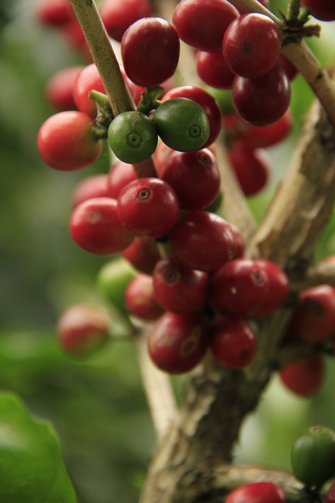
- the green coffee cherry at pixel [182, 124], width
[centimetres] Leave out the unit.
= 1.1
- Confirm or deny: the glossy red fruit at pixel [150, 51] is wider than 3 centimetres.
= Nope
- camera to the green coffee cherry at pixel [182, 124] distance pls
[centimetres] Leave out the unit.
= 17.3
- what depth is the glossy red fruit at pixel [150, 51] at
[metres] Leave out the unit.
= 0.178
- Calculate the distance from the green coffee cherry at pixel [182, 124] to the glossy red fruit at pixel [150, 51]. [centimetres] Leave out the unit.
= 1.9
